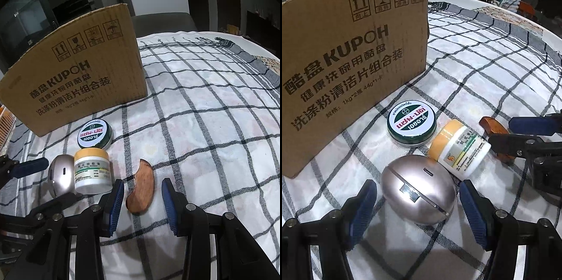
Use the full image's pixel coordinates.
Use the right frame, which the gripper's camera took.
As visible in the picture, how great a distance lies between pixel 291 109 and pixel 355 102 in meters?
0.070

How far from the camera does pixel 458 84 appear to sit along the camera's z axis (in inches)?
7.98

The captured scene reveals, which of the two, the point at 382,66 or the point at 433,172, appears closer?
the point at 433,172

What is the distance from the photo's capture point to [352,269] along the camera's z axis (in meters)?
0.097

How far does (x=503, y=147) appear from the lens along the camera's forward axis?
127 millimetres

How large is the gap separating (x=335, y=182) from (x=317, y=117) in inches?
2.58

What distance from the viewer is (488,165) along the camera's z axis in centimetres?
14.8

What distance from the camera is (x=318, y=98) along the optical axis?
11.3 centimetres

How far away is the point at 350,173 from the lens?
0.474 feet

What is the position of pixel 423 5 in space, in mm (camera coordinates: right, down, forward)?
(3, -141, 125)

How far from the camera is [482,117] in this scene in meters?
0.176

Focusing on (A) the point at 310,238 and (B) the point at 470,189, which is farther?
(B) the point at 470,189

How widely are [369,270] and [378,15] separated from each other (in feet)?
0.710

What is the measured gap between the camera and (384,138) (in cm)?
16.4

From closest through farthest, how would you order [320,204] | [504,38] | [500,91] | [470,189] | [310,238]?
[310,238], [470,189], [320,204], [500,91], [504,38]

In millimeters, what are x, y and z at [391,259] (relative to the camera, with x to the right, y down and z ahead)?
(-25, 99, 106)

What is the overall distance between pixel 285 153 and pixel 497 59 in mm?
337
